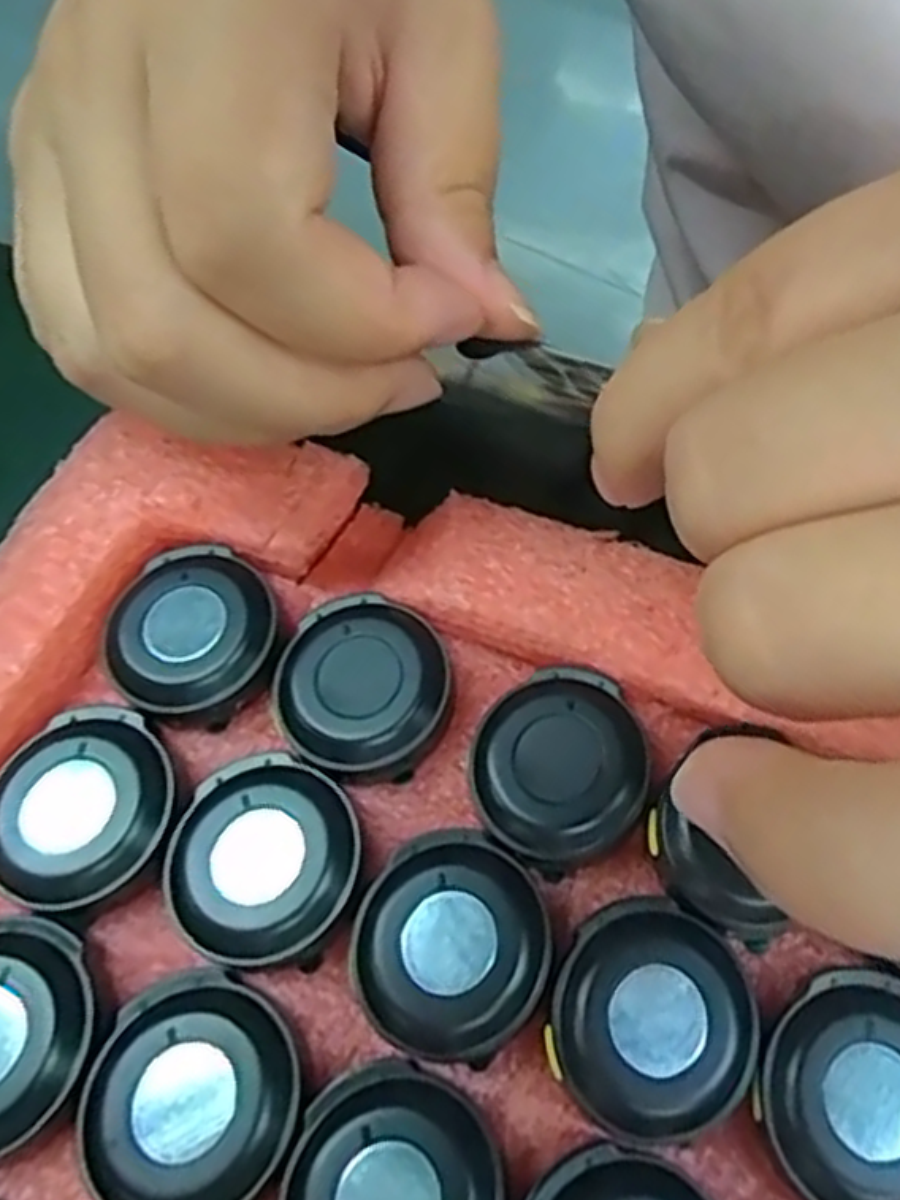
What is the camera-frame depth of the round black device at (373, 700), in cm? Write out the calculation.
Edges: (362, 595), (362, 784)
Physical size across the view ~ 3.3 cm
Size in pixels = 784 - 595 = 189 px
Focal length ~ 1010 px
Distance from the camera = focal length * physical size / size in pixels = 1010 * 3.3 / 189 = 17.6 cm
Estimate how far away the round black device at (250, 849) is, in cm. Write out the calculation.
Edges: (262, 754), (262, 970)
Physical size across the view ~ 3.4 cm
Size in pixels = 970 - 754 = 216 px
Distance from the camera = focal length * physical size / size in pixels = 1010 * 3.4 / 216 = 15.9 cm
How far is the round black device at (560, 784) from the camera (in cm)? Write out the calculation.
Edges: (556, 668), (556, 876)
Physical size across the view ~ 3.5 cm
Size in pixels = 876 - 668 = 208 px
Distance from the camera = focal length * physical size / size in pixels = 1010 * 3.5 / 208 = 17.0 cm
